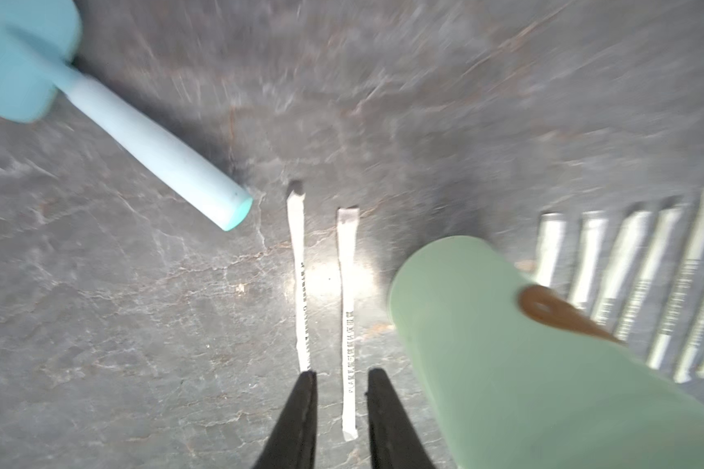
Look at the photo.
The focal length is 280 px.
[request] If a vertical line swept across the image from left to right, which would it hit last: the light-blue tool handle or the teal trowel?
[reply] the light-blue tool handle
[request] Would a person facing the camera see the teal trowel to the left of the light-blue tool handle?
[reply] no
